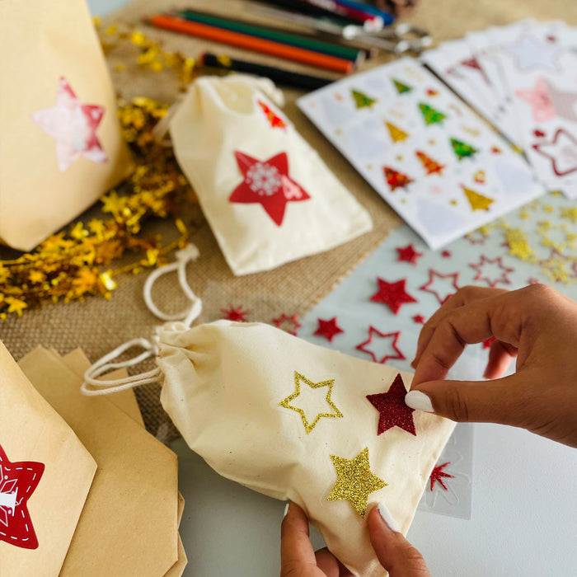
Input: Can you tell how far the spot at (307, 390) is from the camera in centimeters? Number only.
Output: 35.5
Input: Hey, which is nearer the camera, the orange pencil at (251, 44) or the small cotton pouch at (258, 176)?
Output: small cotton pouch
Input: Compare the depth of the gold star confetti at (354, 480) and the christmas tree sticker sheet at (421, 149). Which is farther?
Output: christmas tree sticker sheet
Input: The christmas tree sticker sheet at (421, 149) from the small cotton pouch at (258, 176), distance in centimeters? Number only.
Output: 12.8
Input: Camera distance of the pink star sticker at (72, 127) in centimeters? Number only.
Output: 40.8
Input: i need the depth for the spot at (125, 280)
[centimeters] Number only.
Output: 43.1
